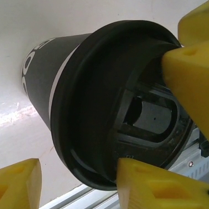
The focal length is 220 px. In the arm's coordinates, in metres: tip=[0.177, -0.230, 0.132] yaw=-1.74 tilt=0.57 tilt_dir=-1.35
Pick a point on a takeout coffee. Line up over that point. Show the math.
Takeout coffee: at (44, 69)
Spot straight below the gripper: (75, 166)
Gap right in the image ≈ 0.006 m, ignoring height (the point only appears left of the landing spot because of the viewpoint)
Gap up in the image ≈ 0.037 m
Image right, in the arm's axes = (cos(yaw), sin(yaw)) = (cos(-1.74), sin(-1.74)) = (-0.168, -0.986)
Image up, in the arm's axes = (-sin(yaw), cos(yaw)) = (0.986, -0.168)
Move = gap right × image right + gap up × image up = 0.006 × (-0.168, -0.986) + 0.037 × (0.986, -0.168) = (0.035, -0.012) m
Goal = tip + move = (0.177, -0.230) + (0.035, -0.012) = (0.212, -0.242) m
Length of the move = √(0.035² + (-0.012)²) = 0.037 m
Already lined up (within 0.02 m)? 0.037 ≥ 0.02, so no
